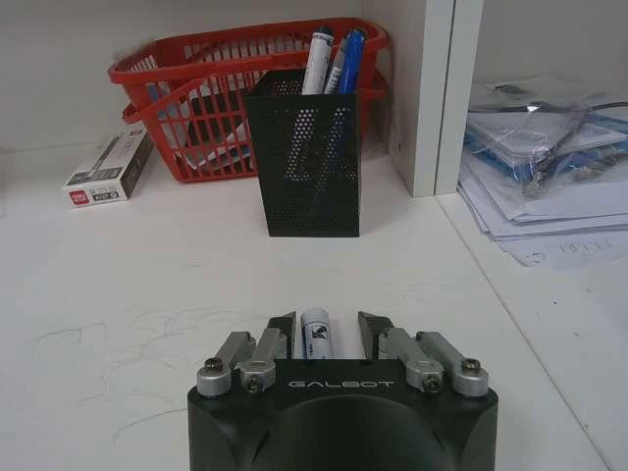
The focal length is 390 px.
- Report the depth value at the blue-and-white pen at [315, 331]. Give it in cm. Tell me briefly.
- I'd say 20.9 centimetres.
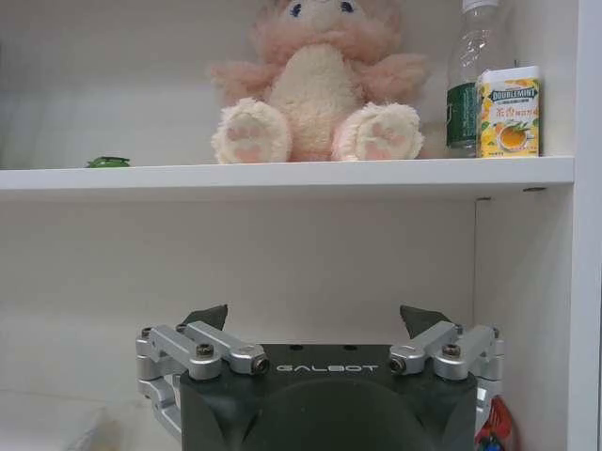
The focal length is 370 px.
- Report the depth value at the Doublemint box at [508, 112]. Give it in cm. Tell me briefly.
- I'd say 29.5 centimetres.
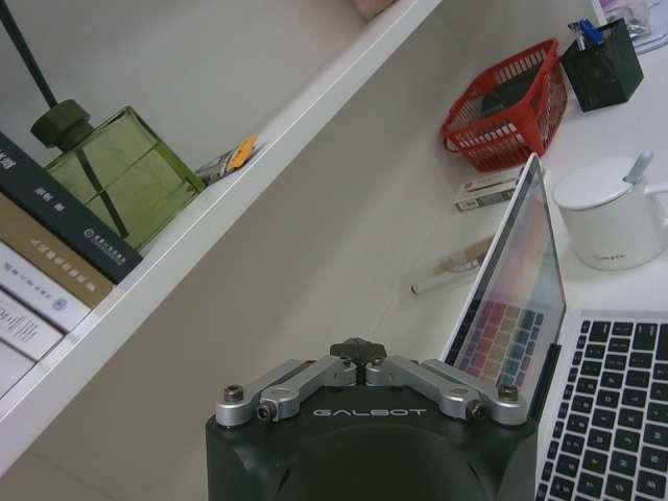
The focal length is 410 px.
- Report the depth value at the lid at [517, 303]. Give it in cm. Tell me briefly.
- I'd say 31.4 centimetres.
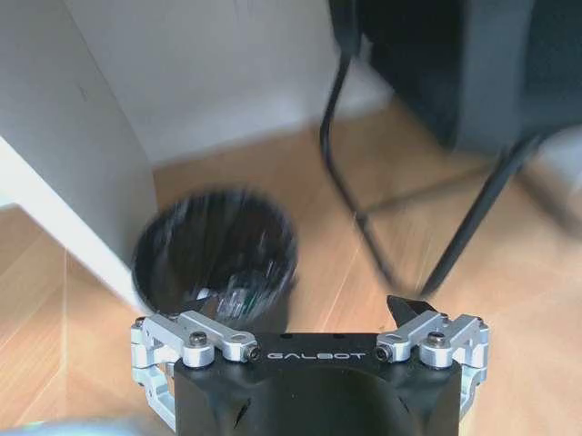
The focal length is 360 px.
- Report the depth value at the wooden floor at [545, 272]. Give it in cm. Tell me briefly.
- I'd say 75.7 centimetres.
